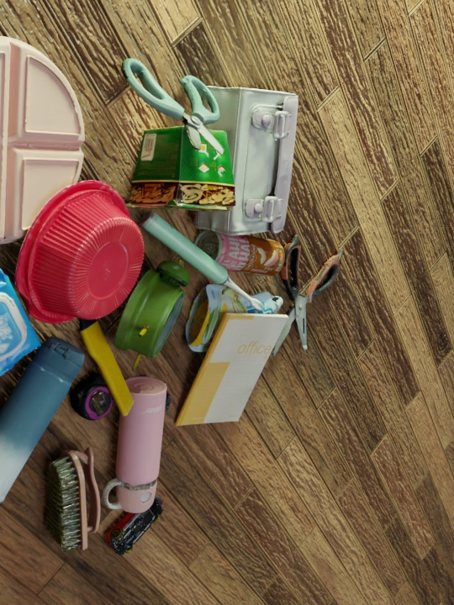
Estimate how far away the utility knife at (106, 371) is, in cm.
105.2
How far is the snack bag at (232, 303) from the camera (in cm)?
121.1
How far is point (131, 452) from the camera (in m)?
1.09
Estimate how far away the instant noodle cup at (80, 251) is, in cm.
95.4
